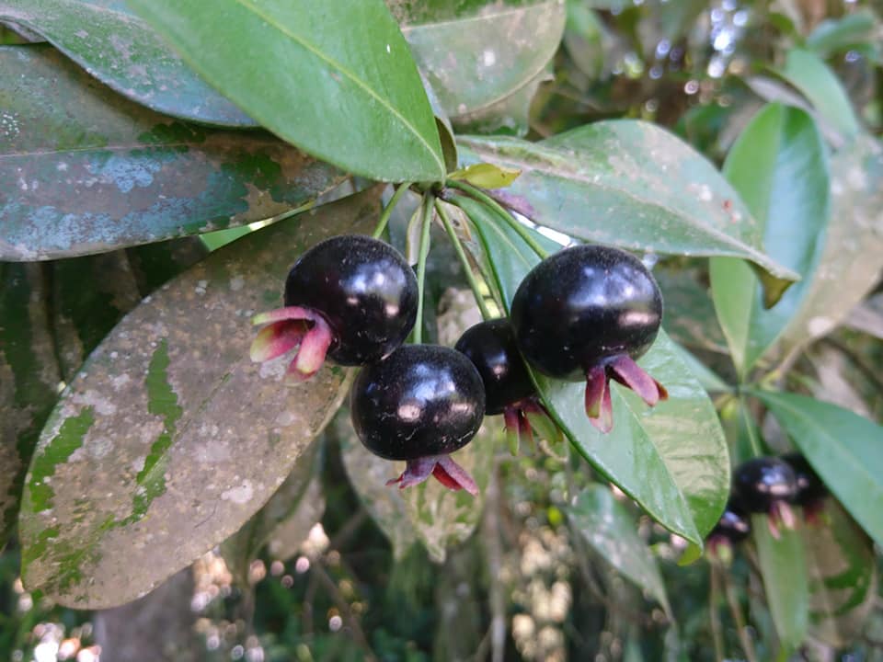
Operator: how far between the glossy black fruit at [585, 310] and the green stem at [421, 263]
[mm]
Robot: 25 mm.
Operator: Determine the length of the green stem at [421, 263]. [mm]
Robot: 20 mm.
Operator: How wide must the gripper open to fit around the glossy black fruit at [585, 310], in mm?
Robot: 18 mm.
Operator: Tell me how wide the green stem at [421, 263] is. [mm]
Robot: 1 mm.
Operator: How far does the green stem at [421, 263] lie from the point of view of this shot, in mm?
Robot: 115 mm.
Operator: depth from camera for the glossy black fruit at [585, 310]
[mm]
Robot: 101 mm.
